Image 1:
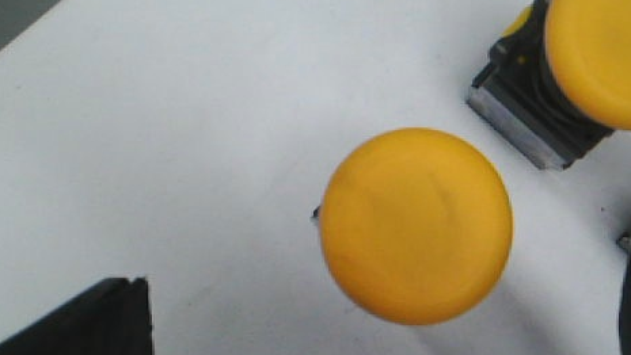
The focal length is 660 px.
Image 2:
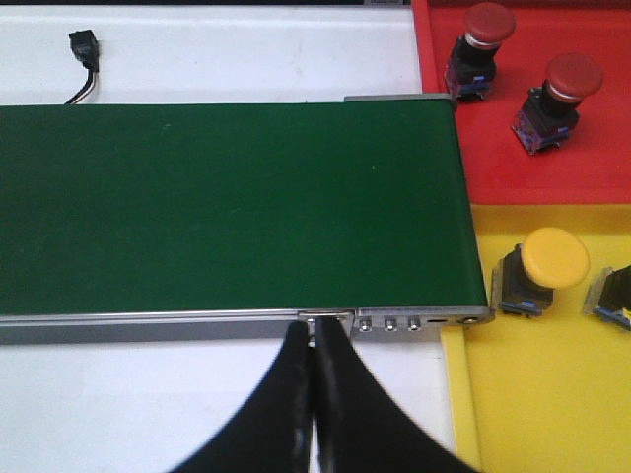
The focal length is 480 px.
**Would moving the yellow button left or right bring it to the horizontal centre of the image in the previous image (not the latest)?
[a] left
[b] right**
a

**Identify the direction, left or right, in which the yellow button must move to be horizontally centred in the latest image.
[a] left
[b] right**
a

